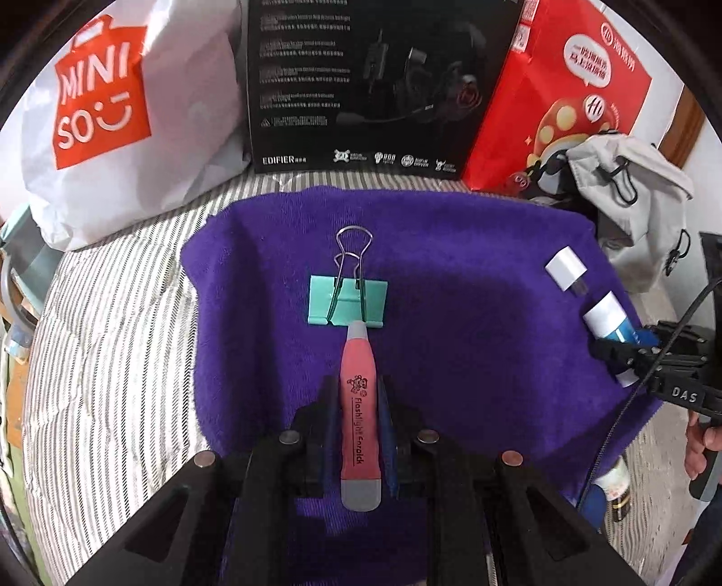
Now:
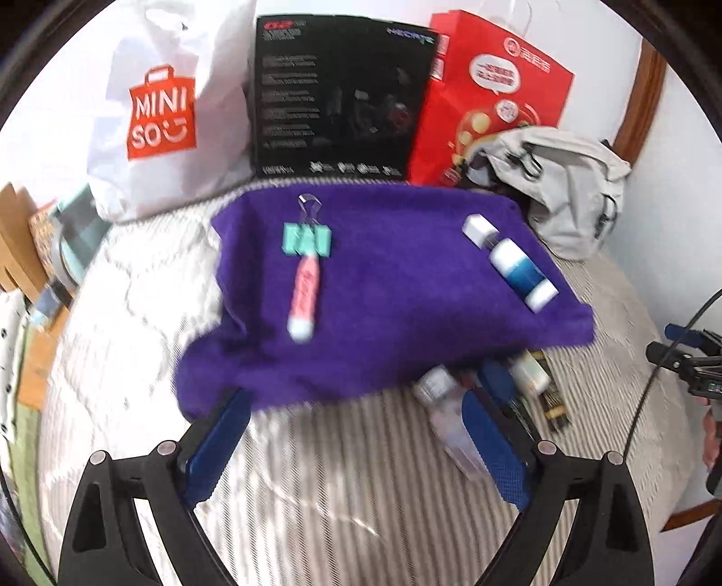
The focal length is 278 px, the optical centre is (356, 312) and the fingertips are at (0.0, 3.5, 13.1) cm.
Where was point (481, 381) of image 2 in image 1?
[581, 509]
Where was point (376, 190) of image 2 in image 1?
[438, 203]
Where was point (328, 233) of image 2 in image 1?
[382, 289]
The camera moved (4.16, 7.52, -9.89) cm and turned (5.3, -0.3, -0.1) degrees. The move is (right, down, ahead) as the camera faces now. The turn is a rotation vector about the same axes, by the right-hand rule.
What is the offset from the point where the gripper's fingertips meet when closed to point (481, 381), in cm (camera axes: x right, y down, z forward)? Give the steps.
Same point in image 1: (581, 509)
Lens distortion: too large to triangulate
Depth ≈ 17.2 cm
Right of the camera ≈ 8.5 cm
Down from the camera ≈ 4.7 cm
From the fingertips = (right, down, depth) - fingertips = (8.5, 4.7, 17.2) - (0.0, 3.5, 13.1) = (8.5, 1.2, 4.1) cm
Is that point where the fingertips would close? no
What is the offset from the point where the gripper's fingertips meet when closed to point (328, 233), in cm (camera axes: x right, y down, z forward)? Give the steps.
Same point in image 1: (382, 289)
Lens distortion: small
With the camera's turn undone = (382, 289) rotated by (-5.3, 0.3, 0.1) degrees = (383, 315)
Shift in y = 315 - 233 = 82 px
Pixels from centre = 315 - 312 = 3 px
Depth = (focal length × move down - pixels from centre × move ahead) / shift = (278 × 7.52 - 3 × (-9.89)) / 82 = (2090.56 - (-29.67)) / 82 = 2120.23 / 82 = 25.9 cm
Right of the camera ≈ -2.8 cm
Down from the camera ≈ -7.6 cm
From the fingertips = (right, down, depth) - fingertips = (-2.8, -7.6, 25.9) - (0.0, 3.5, 13.1) = (-2.8, -11.1, 12.8) cm
Is that point where the fingertips would close? no
